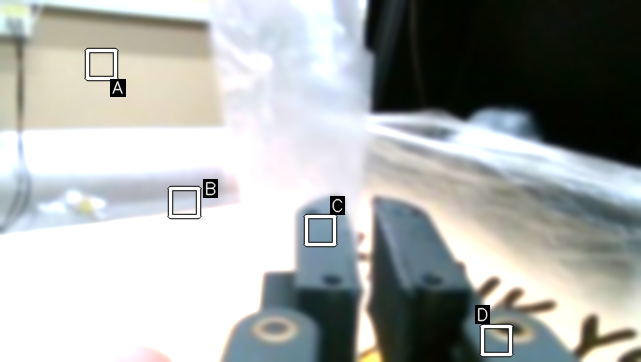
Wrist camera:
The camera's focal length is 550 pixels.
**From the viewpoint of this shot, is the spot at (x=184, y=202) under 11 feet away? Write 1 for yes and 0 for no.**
1

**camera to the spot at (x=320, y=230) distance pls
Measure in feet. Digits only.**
0.3

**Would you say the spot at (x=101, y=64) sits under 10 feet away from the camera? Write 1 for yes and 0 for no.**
1

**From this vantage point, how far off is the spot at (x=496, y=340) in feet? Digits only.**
0.2

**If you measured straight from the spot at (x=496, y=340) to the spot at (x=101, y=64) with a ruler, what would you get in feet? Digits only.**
5.4

